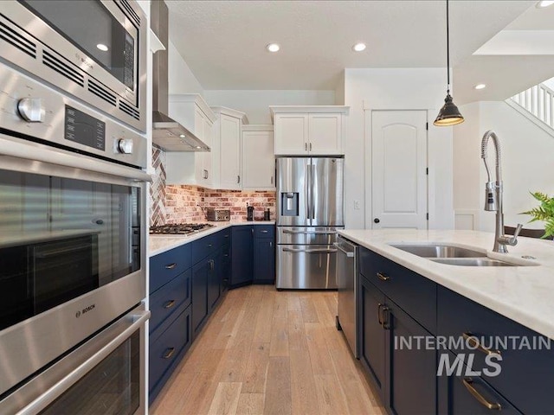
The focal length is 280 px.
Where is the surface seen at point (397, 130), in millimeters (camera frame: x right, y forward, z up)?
(1611, 3678, 1022)

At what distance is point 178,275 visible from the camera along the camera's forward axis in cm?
179

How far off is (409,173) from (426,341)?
3.11m

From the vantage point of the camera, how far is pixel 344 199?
3650mm

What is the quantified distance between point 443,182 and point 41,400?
164 inches

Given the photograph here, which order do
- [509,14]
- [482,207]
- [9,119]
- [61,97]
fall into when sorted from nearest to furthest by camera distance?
[9,119], [61,97], [509,14], [482,207]

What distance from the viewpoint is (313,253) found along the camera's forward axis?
361 centimetres

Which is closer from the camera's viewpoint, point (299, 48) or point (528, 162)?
point (299, 48)

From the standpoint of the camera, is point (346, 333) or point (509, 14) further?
point (509, 14)

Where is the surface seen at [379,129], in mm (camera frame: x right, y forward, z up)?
(1375, 3695, 1050)

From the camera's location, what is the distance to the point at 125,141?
3.14ft

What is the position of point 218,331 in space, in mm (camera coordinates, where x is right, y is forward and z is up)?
(-516, 2434, -1097)

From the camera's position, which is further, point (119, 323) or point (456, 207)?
point (456, 207)

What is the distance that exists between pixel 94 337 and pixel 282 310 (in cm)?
231

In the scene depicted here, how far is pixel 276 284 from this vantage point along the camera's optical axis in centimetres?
367

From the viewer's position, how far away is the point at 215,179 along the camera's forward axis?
3.88 meters

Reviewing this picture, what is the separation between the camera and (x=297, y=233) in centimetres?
362

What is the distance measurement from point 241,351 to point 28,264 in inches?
70.1

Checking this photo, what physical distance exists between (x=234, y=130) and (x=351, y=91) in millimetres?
1735

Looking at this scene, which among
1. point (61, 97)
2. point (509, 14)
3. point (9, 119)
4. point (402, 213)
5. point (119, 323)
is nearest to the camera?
point (9, 119)

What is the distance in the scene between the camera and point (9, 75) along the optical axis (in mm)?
569

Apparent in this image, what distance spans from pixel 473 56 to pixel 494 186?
3.16 metres

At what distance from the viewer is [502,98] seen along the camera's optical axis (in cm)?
479
